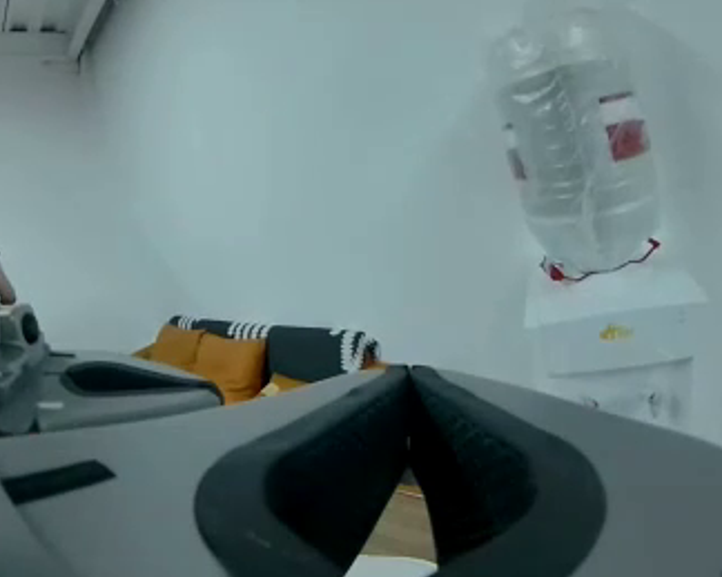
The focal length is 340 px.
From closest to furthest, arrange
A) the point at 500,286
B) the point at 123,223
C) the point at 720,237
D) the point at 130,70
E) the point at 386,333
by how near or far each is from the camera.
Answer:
the point at 720,237 → the point at 500,286 → the point at 386,333 → the point at 130,70 → the point at 123,223

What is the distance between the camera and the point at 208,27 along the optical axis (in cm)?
108.5

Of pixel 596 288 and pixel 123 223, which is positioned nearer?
pixel 596 288

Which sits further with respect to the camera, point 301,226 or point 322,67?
point 301,226

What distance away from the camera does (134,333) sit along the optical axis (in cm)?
244.0

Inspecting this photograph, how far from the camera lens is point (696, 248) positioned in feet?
1.713

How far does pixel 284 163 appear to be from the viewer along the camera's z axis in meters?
1.098

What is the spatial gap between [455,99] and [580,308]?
0.557 m

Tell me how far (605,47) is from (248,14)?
46.73 inches

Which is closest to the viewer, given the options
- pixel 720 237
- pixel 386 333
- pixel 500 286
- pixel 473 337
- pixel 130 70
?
pixel 720 237

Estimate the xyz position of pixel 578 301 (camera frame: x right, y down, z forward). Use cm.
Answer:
(36.0, 3.7, 50.4)

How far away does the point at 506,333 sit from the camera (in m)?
0.882

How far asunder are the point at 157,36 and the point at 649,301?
2.191 metres

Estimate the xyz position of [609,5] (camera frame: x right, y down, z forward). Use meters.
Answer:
(0.374, -0.412, 0.307)

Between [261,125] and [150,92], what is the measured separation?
0.977 meters

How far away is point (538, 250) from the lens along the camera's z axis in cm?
74.1

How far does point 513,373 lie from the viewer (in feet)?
3.029

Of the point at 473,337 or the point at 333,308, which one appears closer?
the point at 473,337

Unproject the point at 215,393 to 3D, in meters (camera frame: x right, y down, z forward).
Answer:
(-0.092, 0.068, 0.213)

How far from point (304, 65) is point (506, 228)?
79.1 centimetres

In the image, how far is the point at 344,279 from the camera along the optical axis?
3.743ft

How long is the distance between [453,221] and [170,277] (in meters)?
1.743

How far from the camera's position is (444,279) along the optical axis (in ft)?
3.035
